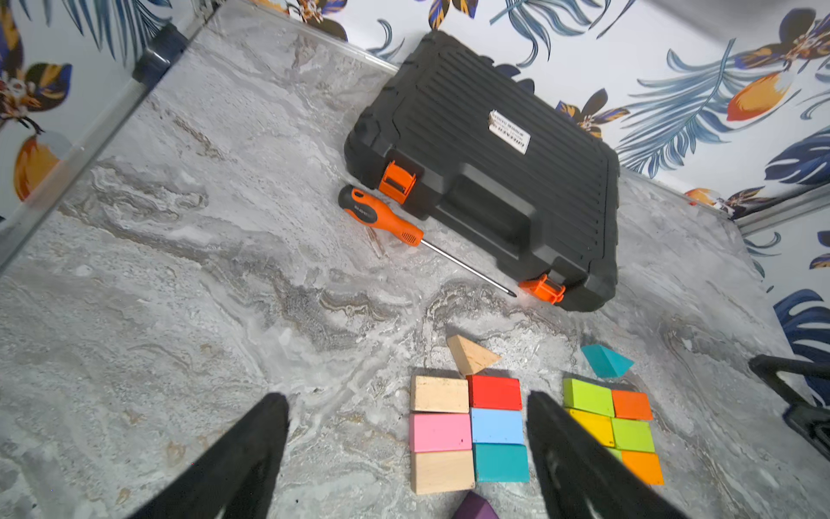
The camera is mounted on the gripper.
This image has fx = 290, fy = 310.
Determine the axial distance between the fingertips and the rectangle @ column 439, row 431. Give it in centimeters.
11.3 cm in the pointing direction.
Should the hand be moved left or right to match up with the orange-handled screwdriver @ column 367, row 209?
Left, that's it.
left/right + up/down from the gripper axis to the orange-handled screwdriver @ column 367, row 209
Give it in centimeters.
To line the gripper up with the orange-handled screwdriver @ column 367, row 209 in its own frame, it should move 4.7 cm to the left and 2.9 cm down.
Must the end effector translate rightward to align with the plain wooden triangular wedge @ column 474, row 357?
Yes.
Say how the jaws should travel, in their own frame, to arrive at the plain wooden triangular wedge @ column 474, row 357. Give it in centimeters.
The gripper should go 7.2 cm to the right, 16.0 cm down and 17.1 cm forward.
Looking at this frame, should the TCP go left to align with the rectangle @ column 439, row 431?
No.
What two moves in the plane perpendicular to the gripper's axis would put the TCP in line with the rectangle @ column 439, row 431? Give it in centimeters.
To center the rectangle @ column 439, row 431 on the tool axis, the gripper moves 3.0 cm to the right and 19.1 cm down.
